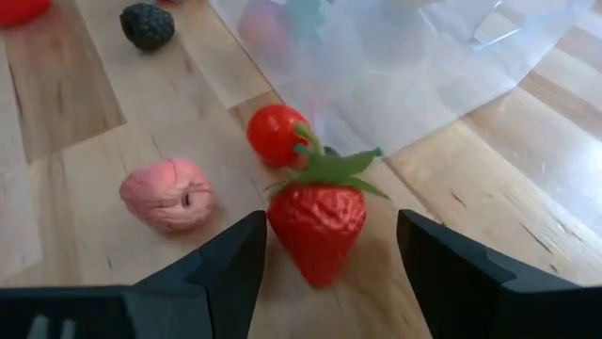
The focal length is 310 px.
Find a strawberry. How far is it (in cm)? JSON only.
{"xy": [316, 210], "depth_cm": 9.3}
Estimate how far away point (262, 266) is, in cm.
9.9
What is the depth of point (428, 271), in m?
0.083
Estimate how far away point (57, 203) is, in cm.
12.3
